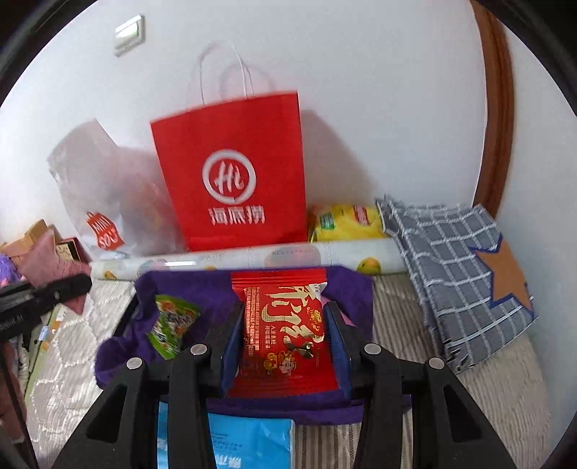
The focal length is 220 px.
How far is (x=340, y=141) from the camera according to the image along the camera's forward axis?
37.4cm

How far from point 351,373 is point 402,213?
0.31m

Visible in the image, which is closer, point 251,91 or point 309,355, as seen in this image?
point 309,355

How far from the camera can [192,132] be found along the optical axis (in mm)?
265

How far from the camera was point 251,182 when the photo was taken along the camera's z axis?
0.31 metres

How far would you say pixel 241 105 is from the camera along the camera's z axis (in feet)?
0.79

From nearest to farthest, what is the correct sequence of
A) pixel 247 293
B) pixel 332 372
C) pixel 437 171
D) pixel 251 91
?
pixel 332 372, pixel 247 293, pixel 251 91, pixel 437 171

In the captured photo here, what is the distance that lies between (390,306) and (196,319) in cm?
27.9

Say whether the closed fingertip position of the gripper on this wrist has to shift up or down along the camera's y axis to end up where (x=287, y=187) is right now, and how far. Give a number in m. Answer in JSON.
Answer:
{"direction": "up", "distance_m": 0.126}

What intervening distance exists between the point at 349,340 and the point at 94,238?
1.680 ft

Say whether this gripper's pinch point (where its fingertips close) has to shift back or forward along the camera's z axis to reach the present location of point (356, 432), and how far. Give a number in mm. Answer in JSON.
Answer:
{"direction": "forward", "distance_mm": 29}

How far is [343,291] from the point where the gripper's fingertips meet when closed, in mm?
178

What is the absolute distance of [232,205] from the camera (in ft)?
1.11

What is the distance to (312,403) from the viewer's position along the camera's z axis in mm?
189

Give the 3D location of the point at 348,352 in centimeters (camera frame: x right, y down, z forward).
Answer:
(2.5, 4.0, 7.7)

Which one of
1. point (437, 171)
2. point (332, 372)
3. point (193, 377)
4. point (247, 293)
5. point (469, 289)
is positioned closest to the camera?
point (193, 377)

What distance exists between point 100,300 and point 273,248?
37.4cm

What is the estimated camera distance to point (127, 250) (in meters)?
0.35

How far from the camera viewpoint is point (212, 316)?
295mm

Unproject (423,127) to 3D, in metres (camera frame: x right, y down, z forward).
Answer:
(0.279, -0.244, 0.332)

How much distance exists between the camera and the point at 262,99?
0.23 m

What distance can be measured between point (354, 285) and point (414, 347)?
4.76 inches

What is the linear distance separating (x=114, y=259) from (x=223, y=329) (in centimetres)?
42.4

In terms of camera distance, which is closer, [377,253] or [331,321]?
[331,321]

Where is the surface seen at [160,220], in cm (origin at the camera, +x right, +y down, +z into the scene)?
(-24.0, -5.6, 37.6)

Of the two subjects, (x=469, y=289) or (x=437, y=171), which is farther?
(x=437, y=171)

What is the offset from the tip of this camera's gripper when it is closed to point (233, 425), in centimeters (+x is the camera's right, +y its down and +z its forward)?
(-4.3, 10.6, 0.4)
